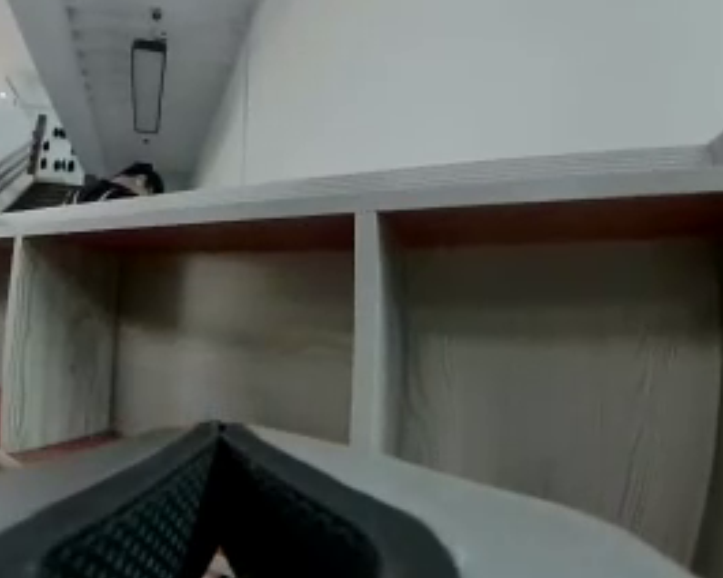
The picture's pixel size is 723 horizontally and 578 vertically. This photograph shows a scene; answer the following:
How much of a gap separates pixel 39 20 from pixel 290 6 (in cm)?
156.2

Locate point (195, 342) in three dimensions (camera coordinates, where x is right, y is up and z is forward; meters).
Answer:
(-0.158, -0.056, 0.380)

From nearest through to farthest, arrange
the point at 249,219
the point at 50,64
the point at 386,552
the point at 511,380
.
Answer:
the point at 386,552, the point at 249,219, the point at 511,380, the point at 50,64

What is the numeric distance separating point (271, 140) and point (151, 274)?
1095mm

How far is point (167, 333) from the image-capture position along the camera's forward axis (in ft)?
1.273

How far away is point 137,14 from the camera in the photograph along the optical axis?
1.823 m

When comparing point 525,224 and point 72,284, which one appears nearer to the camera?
point 525,224

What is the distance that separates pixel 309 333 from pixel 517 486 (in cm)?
20.1

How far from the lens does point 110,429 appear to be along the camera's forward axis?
15.70 inches

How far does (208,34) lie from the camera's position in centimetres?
211.5

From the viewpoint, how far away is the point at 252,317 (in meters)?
0.368

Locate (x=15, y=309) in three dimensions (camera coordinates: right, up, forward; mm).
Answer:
(-296, -29, 277)

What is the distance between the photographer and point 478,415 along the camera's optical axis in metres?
0.325

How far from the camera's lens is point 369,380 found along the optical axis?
0.688ft

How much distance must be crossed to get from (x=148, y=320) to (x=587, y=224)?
0.390 m

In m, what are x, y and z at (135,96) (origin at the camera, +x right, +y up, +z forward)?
(-1.401, 1.243, 2.177)

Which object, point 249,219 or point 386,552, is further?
point 249,219

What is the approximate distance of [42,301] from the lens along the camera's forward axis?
307 millimetres

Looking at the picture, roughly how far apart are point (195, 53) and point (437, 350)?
2.748 metres

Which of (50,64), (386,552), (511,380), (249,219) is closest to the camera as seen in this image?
(386,552)

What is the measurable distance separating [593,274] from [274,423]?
0.280 m

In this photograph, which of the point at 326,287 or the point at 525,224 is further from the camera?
the point at 326,287

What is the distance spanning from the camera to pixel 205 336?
0.378 m
